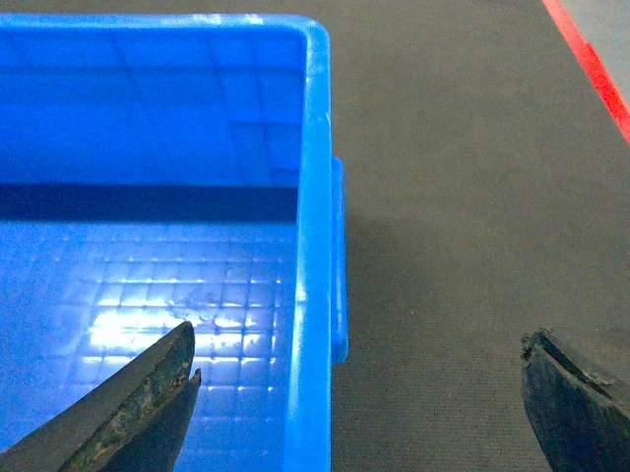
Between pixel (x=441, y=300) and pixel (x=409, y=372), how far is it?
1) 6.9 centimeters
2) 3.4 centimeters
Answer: 1
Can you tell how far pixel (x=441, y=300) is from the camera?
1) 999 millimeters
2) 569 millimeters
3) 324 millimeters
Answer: 3
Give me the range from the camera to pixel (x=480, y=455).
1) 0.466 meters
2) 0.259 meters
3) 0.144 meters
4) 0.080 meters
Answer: 2
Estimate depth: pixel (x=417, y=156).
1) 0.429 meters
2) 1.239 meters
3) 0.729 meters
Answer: 1
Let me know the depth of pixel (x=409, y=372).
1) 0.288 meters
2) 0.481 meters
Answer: 1
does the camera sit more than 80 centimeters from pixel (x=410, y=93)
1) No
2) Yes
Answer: 1
